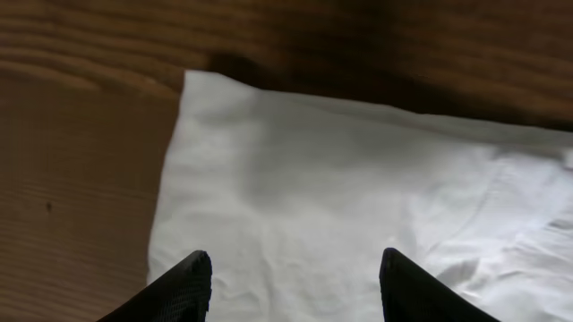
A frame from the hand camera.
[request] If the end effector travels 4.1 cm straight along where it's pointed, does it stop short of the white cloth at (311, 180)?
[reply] Yes.
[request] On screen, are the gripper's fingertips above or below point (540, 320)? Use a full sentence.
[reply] The gripper's fingertips appear above point (540, 320) in the frame.
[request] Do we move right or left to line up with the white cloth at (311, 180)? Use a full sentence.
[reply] The white cloth at (311, 180) is positioned to the gripper's right.
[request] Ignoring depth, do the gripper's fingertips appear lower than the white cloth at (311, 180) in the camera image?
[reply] Yes.
